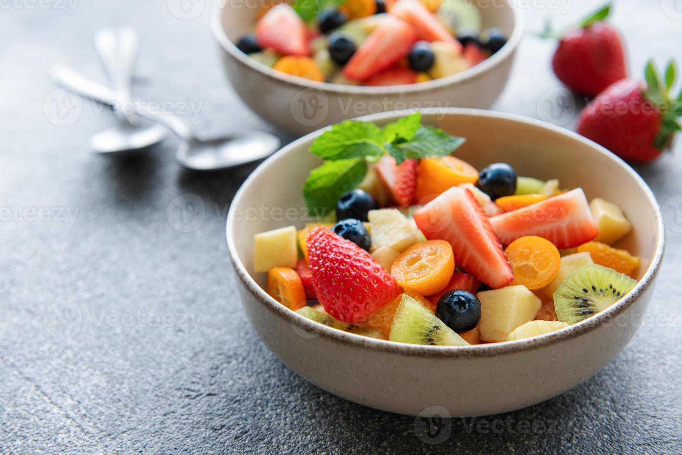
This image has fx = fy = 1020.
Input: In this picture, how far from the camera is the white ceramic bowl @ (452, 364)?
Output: ~31.9cm
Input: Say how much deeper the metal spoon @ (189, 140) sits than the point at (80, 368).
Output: ~11.0cm
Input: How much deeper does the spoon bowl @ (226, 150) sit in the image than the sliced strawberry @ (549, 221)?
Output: ~12.6cm
